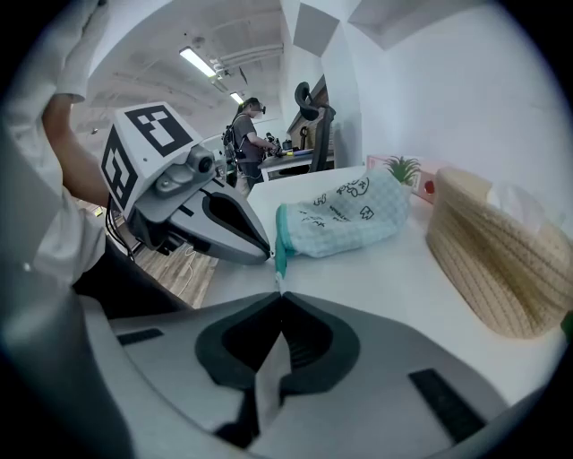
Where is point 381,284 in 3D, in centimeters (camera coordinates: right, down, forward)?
(9.4, 5.6, 11.1)

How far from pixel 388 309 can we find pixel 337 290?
1.92 inches

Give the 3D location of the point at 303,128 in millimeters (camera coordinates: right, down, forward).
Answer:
(312, -1752, 2083)

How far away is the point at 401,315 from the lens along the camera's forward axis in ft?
0.270

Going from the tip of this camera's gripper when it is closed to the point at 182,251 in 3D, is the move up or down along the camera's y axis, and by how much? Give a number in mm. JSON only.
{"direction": "down", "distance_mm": 250}

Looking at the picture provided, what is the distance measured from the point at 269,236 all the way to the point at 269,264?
5.8cm

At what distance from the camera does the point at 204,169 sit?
125 mm

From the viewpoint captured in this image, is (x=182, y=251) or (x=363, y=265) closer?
(x=363, y=265)

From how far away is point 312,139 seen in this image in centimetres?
192.4

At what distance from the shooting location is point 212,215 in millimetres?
123

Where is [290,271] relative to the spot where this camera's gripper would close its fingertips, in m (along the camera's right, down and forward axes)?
(0.012, -0.004, 0.042)

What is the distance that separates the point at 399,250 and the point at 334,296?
103 mm

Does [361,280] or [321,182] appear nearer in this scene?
[361,280]

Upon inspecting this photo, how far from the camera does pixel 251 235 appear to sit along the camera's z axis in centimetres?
14.9

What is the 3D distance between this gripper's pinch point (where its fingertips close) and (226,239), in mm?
66

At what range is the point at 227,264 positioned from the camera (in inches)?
6.75

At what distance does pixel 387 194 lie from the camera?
0.452 ft

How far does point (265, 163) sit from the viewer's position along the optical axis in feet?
4.085

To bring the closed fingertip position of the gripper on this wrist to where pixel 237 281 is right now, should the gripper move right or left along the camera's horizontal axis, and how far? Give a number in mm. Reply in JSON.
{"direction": "left", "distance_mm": 49}

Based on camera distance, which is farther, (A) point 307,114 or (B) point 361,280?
(A) point 307,114

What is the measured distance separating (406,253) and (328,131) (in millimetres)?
593

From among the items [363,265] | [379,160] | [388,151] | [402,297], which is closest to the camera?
[402,297]

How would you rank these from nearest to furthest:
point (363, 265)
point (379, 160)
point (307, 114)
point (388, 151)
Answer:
point (363, 265)
point (379, 160)
point (388, 151)
point (307, 114)

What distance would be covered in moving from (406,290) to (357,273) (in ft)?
0.172

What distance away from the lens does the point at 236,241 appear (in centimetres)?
12.7

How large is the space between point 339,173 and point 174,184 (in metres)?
0.476

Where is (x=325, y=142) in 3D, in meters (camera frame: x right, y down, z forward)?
(0.175, -0.381, 0.535)
